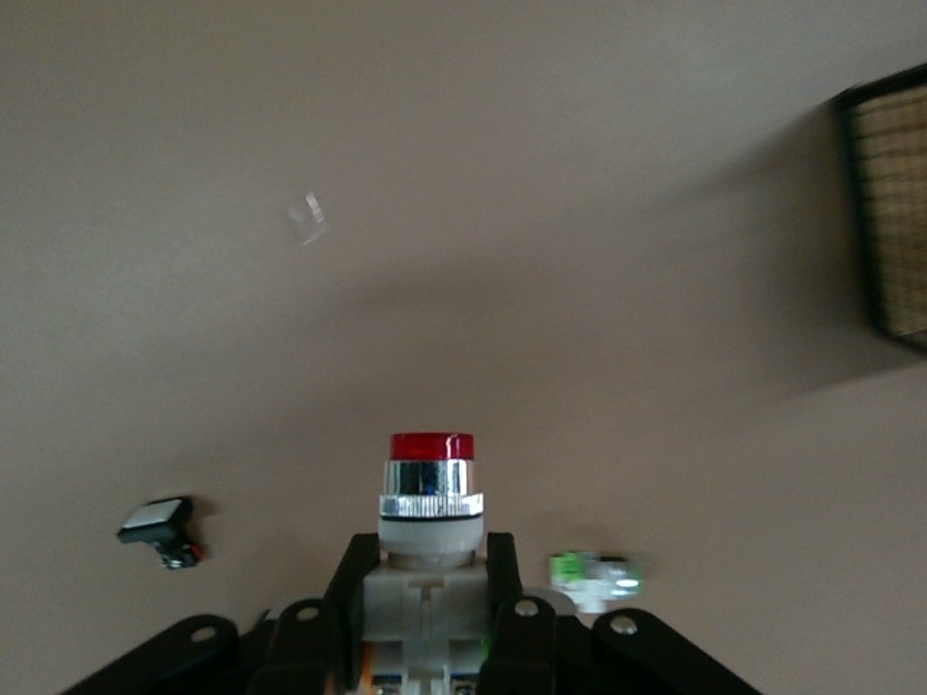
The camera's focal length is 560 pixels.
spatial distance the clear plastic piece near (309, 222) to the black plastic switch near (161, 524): 27 cm
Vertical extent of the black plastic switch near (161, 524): 3 cm
